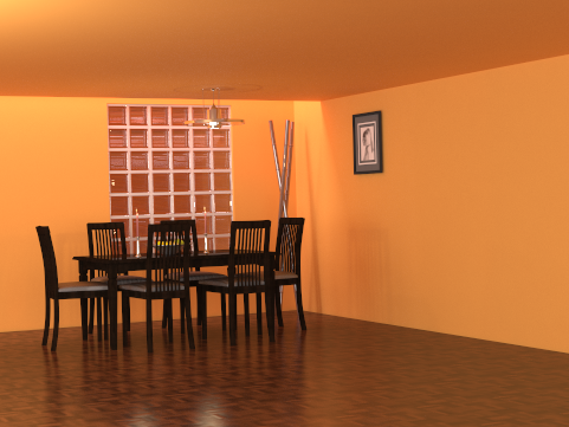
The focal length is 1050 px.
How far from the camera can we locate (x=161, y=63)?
5.86 meters

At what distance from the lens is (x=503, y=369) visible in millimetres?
5699

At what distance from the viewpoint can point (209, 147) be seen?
8.51m

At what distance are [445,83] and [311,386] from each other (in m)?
2.73

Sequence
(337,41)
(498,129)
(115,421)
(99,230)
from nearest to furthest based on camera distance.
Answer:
(115,421), (337,41), (498,129), (99,230)

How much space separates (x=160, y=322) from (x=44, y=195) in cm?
134

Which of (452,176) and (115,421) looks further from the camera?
(452,176)

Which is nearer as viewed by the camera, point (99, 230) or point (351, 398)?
point (351, 398)

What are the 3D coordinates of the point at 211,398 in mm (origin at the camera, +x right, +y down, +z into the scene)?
(-348, 872, 4951)

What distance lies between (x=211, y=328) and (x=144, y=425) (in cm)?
335

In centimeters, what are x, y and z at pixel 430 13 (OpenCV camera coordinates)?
(62, -86, 462)

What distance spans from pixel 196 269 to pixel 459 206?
201 centimetres

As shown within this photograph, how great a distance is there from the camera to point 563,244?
6266mm

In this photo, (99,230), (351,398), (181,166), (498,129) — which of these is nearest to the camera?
(351,398)

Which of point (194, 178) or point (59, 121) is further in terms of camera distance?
point (194, 178)

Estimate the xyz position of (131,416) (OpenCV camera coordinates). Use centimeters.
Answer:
(-66, 89, 452)

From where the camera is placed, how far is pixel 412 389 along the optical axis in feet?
16.8

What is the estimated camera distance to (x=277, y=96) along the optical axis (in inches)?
314

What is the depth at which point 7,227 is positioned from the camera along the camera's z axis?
7.66 metres

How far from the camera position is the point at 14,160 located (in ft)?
25.2

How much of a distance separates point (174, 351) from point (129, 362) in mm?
474

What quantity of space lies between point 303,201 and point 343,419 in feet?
14.6

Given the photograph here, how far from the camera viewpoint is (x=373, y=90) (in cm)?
781
